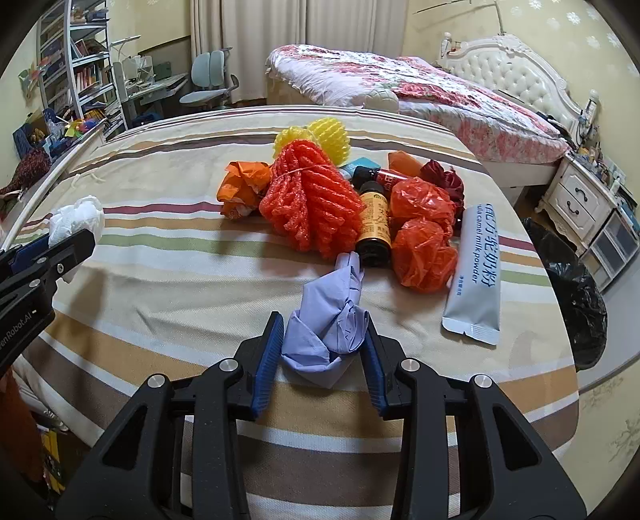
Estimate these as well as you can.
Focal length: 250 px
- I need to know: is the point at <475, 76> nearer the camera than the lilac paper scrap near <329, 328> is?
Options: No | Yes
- No
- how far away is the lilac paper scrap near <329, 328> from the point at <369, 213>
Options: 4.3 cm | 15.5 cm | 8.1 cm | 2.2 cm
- 8.1 cm
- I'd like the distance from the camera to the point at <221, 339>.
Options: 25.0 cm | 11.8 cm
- 11.8 cm
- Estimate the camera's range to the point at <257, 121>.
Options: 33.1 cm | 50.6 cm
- 33.1 cm
